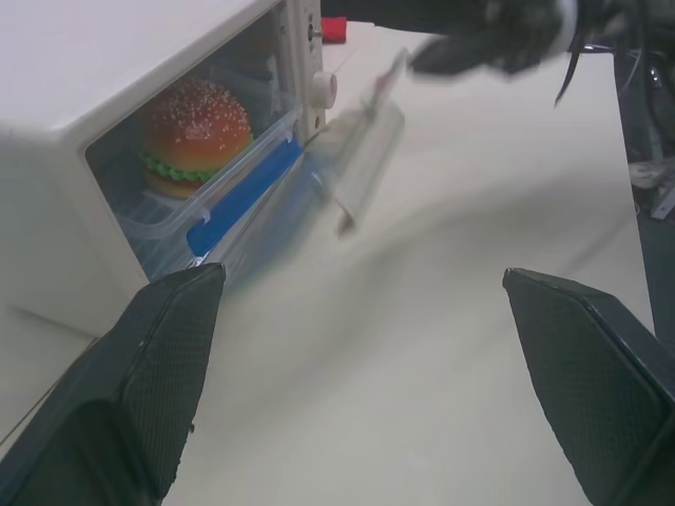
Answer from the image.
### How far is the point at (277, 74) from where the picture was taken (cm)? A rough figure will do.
35

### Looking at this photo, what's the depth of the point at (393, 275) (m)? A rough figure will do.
0.34

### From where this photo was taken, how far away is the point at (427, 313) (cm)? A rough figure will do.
31

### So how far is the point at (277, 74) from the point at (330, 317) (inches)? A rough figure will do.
8

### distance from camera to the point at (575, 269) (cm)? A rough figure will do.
33

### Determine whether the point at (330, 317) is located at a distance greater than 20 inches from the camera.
no

